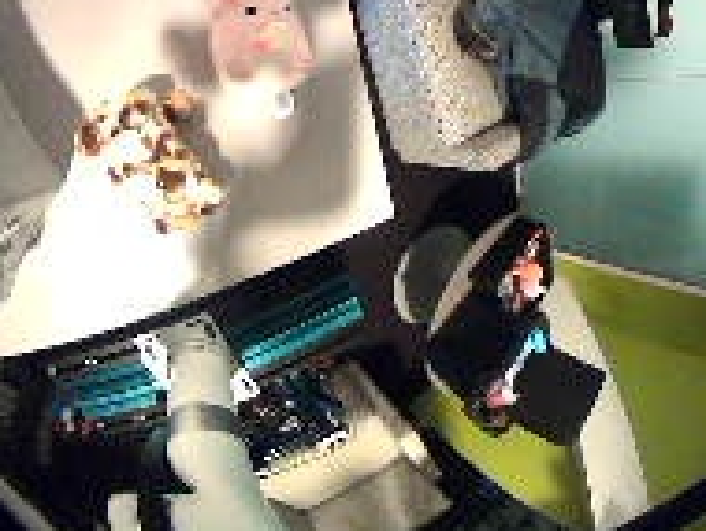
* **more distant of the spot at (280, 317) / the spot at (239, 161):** the spot at (280, 317)
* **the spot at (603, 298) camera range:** 142 centimetres
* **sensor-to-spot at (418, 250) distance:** 149 centimetres
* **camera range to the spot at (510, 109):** 85 centimetres
